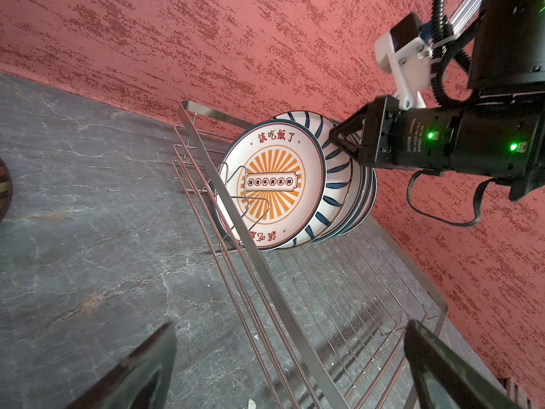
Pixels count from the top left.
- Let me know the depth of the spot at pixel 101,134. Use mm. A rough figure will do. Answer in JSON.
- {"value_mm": 368}
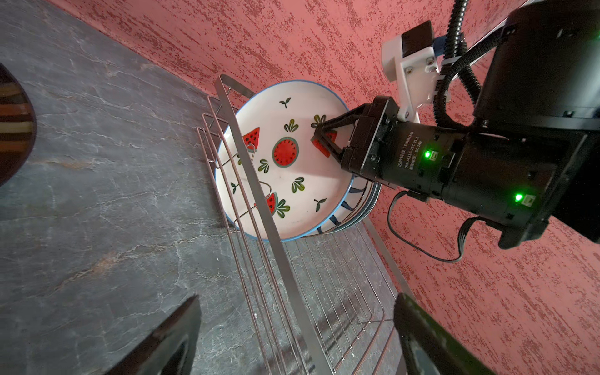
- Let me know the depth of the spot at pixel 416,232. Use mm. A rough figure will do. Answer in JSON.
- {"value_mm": 729}
